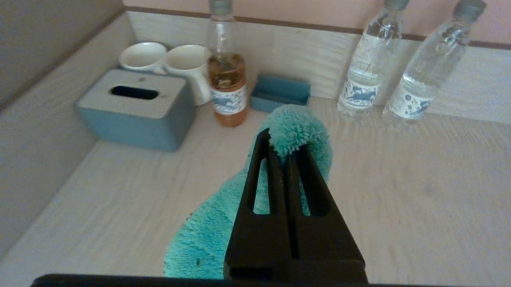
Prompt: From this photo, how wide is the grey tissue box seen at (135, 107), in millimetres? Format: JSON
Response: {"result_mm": 136}

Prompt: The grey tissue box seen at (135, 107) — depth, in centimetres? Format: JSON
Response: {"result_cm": 42}

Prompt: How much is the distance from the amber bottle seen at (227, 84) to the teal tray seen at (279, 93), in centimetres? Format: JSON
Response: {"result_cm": 13}

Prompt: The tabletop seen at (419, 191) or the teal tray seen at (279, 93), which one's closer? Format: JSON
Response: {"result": "tabletop"}

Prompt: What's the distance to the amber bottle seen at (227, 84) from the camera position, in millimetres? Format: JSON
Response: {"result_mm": 430}

